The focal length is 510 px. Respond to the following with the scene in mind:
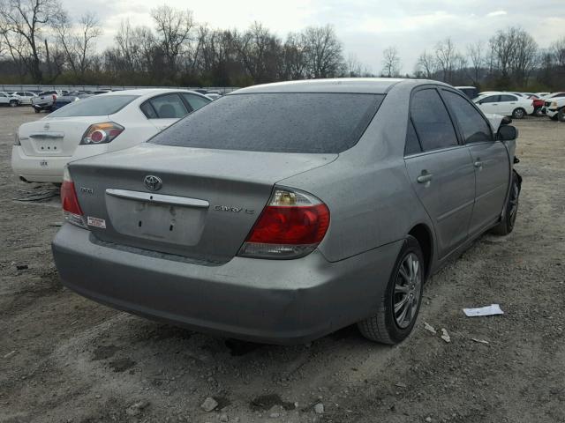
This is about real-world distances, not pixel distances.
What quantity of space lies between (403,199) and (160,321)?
1465 millimetres

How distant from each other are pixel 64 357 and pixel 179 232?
1217mm

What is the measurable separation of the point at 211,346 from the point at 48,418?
3.15 ft

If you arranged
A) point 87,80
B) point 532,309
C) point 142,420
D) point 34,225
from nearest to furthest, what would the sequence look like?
point 142,420
point 532,309
point 34,225
point 87,80

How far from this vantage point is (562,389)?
8.80 feet

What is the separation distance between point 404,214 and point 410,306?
653mm

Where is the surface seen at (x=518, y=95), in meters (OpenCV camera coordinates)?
(13.74, -6.75, 29.84)

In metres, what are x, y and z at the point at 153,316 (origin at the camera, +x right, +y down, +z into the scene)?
(-0.65, 0.53, 2.59)

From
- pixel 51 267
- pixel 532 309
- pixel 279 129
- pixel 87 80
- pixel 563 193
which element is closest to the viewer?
pixel 279 129

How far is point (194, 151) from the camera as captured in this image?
2930 mm

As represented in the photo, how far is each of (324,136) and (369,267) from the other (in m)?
0.78

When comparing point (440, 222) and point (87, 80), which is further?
point (87, 80)

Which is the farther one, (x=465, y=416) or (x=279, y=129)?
(x=279, y=129)

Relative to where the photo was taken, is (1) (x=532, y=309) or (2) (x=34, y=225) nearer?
(1) (x=532, y=309)

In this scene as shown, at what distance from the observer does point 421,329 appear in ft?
11.0

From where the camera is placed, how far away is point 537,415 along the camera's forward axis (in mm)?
2473

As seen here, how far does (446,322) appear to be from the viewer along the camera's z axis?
3.45 meters

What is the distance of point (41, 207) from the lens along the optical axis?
6.83m

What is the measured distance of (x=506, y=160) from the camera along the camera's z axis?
476cm

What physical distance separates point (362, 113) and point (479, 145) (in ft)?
5.32

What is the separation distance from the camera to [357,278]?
8.24 ft

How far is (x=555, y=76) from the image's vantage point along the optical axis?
212 ft

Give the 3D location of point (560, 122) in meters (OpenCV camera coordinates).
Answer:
(14.52, -4.69, 26.83)
